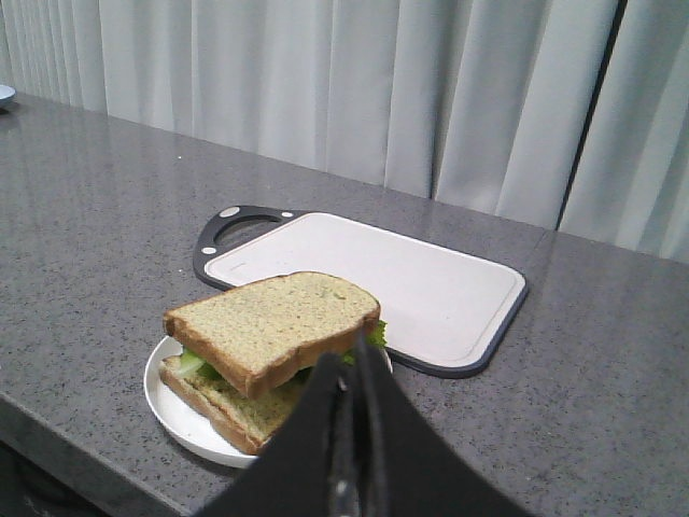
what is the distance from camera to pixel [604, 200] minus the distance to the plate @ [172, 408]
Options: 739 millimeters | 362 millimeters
362 millimeters
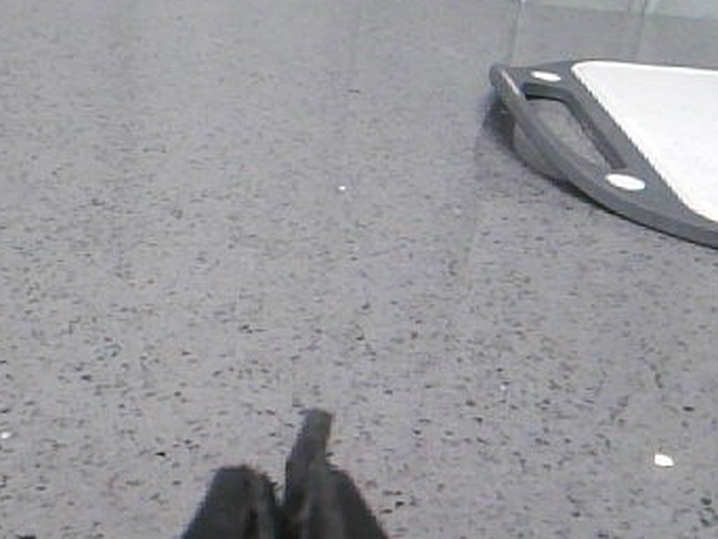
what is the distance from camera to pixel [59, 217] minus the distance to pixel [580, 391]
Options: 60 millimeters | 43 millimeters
60 millimeters
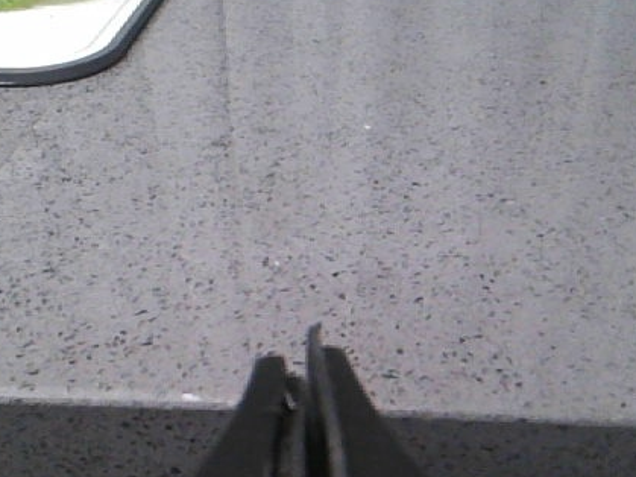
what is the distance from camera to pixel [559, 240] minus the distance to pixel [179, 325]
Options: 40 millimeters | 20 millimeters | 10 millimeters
40 millimeters
